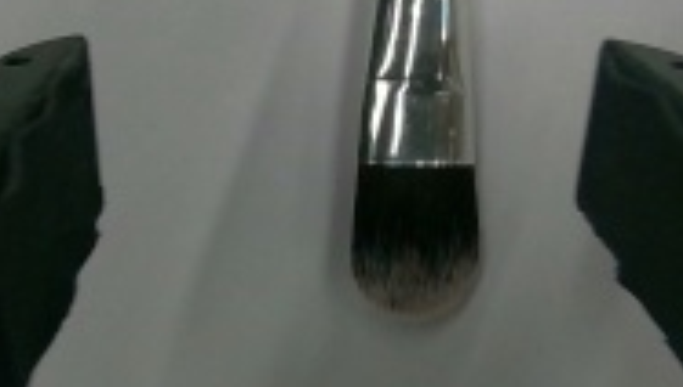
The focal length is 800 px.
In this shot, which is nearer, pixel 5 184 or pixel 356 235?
pixel 5 184

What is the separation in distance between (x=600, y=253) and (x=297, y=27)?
0.205 feet

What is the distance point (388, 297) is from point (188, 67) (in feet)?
0.168

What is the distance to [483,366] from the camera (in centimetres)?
13.6

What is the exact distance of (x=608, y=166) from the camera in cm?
10.1

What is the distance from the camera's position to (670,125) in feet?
0.283

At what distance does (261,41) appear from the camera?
0.437 feet

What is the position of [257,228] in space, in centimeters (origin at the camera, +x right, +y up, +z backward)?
(-1.5, -0.6, -13.5)

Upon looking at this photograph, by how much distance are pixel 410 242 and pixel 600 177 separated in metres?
0.034

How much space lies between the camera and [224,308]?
0.136 metres

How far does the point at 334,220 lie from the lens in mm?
135

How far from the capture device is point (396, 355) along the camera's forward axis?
0.136 m

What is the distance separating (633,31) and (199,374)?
0.303 feet

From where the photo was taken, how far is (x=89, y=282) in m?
0.137

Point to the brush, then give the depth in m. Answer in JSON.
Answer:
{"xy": [414, 239], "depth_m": 0.126}

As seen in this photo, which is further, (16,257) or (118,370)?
(118,370)

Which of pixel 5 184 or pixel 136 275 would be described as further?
pixel 136 275

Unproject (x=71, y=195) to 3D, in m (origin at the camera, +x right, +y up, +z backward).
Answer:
(-0.033, 0.000, -0.095)
